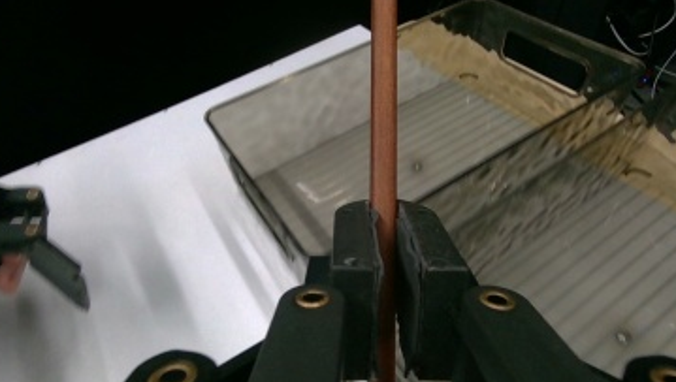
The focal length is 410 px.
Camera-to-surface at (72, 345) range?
Looking through the camera, the surface at (72, 345) is about 10.3 in away.
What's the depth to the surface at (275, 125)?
The image puts the surface at (275, 125) at a depth of 12.8 in.
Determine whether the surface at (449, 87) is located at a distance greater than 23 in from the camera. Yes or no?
no
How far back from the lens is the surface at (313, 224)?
The surface at (313, 224) sits 12.0 in from the camera.
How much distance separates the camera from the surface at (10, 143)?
The z-distance from the camera to the surface at (10, 143) is 36.5 in.
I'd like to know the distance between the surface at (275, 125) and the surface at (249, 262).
The direct distance between the surface at (275, 125) and the surface at (249, 262) works out to 4.3 in.
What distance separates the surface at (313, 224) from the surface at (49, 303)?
The distance from the surface at (313, 224) to the surface at (49, 303) is 7.6 in.
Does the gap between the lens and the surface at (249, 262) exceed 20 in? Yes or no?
no
